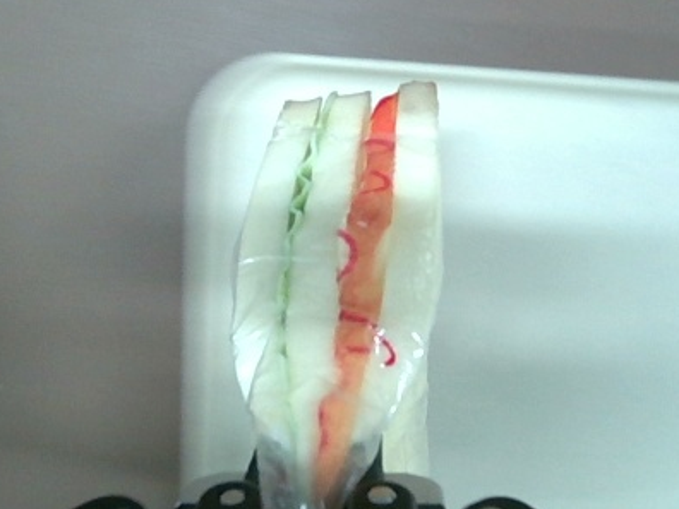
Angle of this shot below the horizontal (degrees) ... 80
